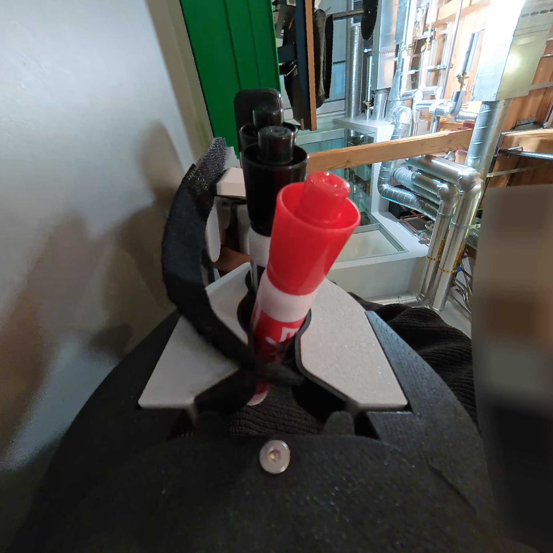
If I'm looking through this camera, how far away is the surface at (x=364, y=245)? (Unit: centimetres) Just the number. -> 387.2
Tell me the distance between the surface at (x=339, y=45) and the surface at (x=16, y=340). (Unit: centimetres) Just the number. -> 667.4
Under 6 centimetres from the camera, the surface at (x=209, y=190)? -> No.
